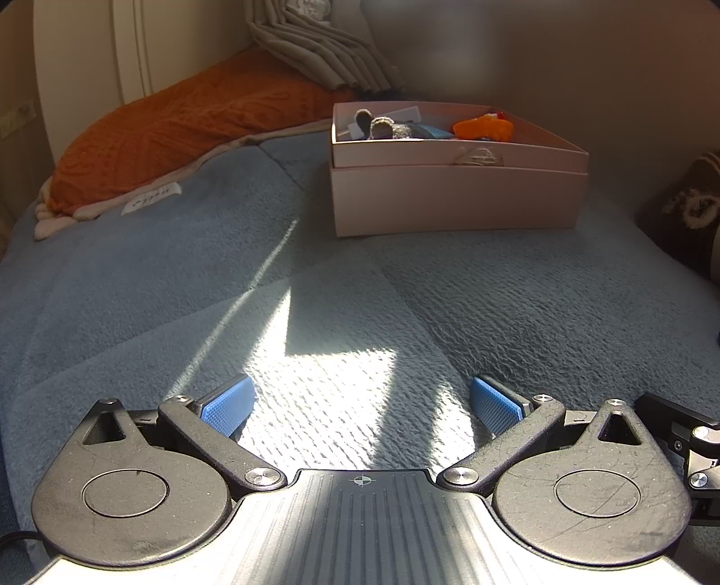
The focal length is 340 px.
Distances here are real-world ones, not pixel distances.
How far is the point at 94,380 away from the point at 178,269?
0.357 feet

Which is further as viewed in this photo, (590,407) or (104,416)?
(590,407)

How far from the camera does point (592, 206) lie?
0.874ft

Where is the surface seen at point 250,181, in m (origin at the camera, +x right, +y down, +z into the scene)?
(-0.124, -0.130, 0.350)

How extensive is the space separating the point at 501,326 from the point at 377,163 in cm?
12.3

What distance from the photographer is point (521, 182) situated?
0.209m

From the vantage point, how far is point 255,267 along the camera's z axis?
222mm

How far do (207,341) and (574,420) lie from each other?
0.173m

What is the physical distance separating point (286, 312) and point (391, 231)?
9.7cm

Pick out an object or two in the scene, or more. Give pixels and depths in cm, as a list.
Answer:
- grey plush [386,128]: 21.1 cm
- orange toy [484,128]: 26.0 cm
- pink box [458,202]: 21.9 cm
- orange cushion [179,131]: 43.5 cm

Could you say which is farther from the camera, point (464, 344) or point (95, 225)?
point (95, 225)

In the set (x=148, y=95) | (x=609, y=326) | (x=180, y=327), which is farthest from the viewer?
(x=148, y=95)

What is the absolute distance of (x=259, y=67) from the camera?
557 millimetres

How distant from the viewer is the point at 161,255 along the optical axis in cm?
24.6

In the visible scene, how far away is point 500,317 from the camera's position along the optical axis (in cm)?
16.6

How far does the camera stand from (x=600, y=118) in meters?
0.321

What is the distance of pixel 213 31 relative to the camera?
57.0 centimetres

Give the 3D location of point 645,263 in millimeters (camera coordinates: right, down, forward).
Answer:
(228, -27, 195)
